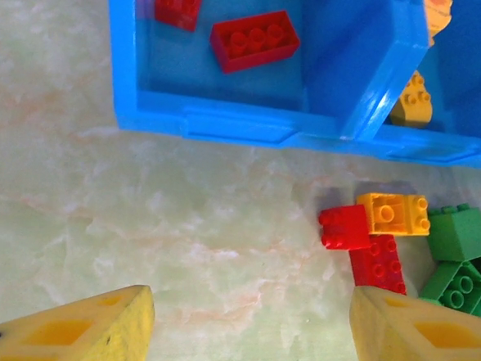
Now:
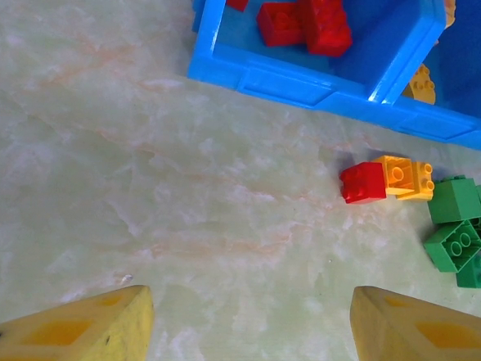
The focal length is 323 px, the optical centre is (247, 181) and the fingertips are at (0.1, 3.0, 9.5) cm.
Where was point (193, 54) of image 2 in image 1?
[115, 107]
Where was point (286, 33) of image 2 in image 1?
[243, 58]
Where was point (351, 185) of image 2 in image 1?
[330, 231]
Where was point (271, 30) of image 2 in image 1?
[225, 57]
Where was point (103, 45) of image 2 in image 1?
[25, 95]
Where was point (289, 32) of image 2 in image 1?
[247, 57]
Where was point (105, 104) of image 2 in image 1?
[31, 166]
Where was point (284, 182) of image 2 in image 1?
[250, 233]
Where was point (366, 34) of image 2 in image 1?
[336, 53]
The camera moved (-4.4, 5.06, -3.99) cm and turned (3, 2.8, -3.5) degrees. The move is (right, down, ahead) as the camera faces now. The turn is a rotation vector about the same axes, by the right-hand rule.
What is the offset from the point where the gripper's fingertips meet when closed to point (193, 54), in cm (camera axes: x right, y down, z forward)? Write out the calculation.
In image 1: (115, 107)
Lens distortion: small
Corrected for the turn = (115, 107) rotated by (-3, -2.8, 3.5) degrees = (102, 115)
Parallax in x = 102 - 193 = -91 px
Pixels from centre = 102 - 247 = -145 px
Depth = (focal length * move right - pixels from centre * move ahead) / parallax = (323 * (-4.4) - (-145) * (-3.99)) / (-91) = (-1421.2 - 578.55) / (-91) = -1999.75 / (-91) = 22.0 cm
Right of the camera = (x - centre x) * depth / focal length = (193 - 247) * 22.0 / 323 = -3.7 cm
Down from the camera = (y - centre y) * depth / focal length = (54 - 181) * 22.0 / 323 = -8.7 cm
From the fingertips = (right, down, depth) - fingertips = (-3.7, -8.7, 22.0) - (0.1, 3.0, 9.5) = (-3.8, -11.7, 12.5) cm
Between the fingers? no
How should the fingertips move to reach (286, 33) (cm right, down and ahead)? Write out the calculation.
In image 1: (243, 58)
Lens distortion: small
Corrected for the turn = (243, 58) rotated by (-3, -2.8, 3.5) degrees = (234, 76)
Parallax in x = 234 - 286 = -52 px
Pixels from centre = 234 - 247 = -13 px
Depth = (focal length * move right - pixels from centre * move ahead) / parallax = (323 * (-4.4) - (-13) * (-3.99)) / (-52) = (-1421.2 - 51.87) / (-52) = -1473.07 / (-52) = 28.3 cm
Right of the camera = (x - centre x) * depth / focal length = (286 - 247) * 28.3 / 323 = 3.4 cm
Down from the camera = (y - centre y) * depth / focal length = (33 - 181) * 28.3 / 323 = -13.0 cm
From the fingertips = (right, down, depth) - fingertips = (3.4, -13.0, 28.3) - (0.1, 3.0, 9.5) = (3.3, -16.0, 18.8) cm
Between the fingers? no
